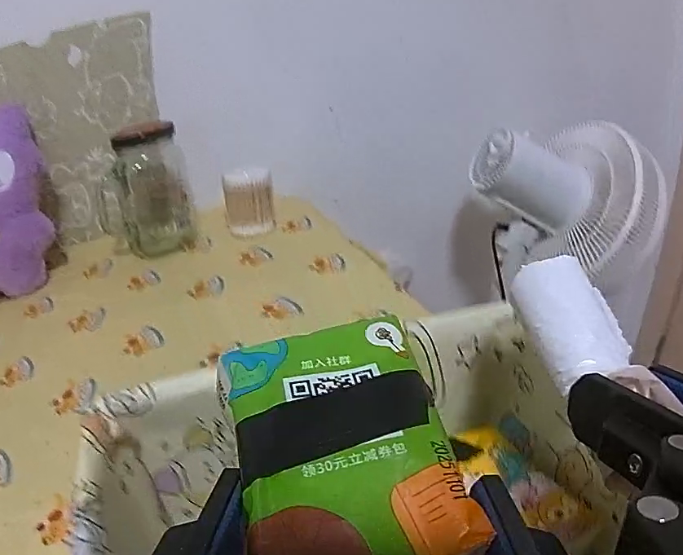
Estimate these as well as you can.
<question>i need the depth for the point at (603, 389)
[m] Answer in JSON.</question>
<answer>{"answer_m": 0.109}</answer>
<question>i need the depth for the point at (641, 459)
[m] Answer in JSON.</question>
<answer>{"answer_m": 0.085}</answer>
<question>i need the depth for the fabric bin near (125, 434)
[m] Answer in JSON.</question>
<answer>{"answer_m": 0.167}</answer>
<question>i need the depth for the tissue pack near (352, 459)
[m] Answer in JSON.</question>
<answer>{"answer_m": 0.098}</answer>
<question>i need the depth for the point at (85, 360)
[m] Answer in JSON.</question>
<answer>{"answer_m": 0.363}</answer>
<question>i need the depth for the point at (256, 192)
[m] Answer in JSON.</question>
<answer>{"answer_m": 0.545}</answer>
